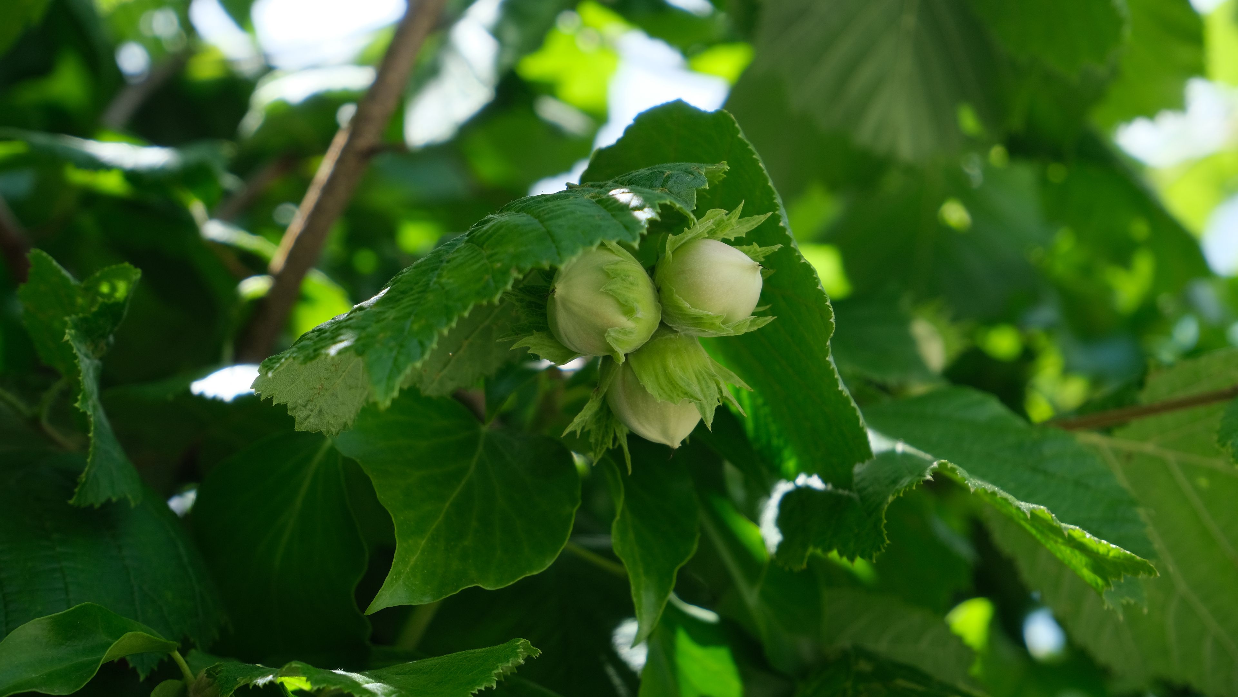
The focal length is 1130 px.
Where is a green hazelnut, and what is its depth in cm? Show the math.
Location: (603, 304)
Opposite edges: (546, 313), (656, 294)
Apparent span = √((656 − 546)² + (313 − 294)²) = 112 px
Actual span ≈ 1.8 cm
Depth = focal length × actual span / apparent span = 1130 × 1.8 / 112 = 18.2 cm
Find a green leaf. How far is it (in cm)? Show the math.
Location: (462, 287)
Opposite edges: (272, 398), (722, 167)
Apparent span = √((722 − 272)² + (398 − 167)²) = 506 px
Actual span ≈ 7.9 cm
Depth = focal length × actual span / apparent span = 1130 × 7.9 / 506 = 17.6 cm
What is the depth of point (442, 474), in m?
0.213
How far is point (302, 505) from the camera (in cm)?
24.3
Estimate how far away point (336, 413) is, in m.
0.182
